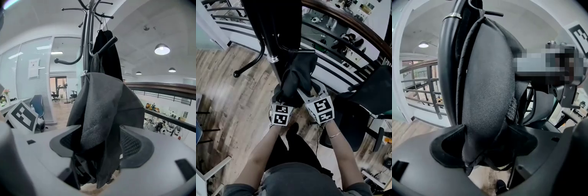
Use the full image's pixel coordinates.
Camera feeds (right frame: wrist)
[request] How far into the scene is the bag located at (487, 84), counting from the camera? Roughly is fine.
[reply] I'd estimate 0.08 m.
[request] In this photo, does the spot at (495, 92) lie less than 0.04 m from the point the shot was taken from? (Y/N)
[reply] N
